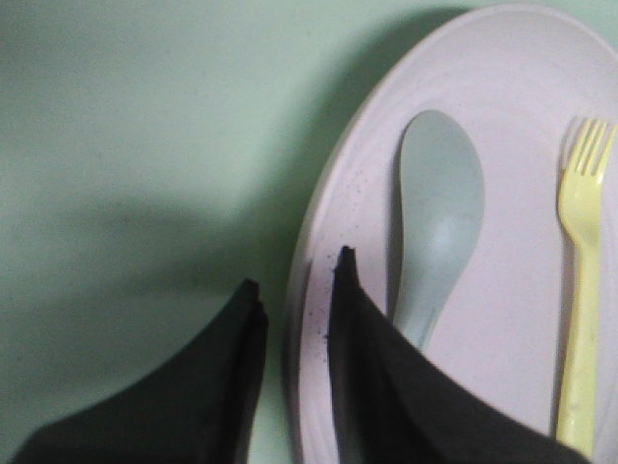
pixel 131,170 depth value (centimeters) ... 12.5
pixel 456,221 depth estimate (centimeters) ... 17.4
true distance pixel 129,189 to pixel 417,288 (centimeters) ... 10.1
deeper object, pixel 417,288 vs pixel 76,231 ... pixel 417,288
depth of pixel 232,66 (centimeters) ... 13.9
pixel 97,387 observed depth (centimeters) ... 12.4
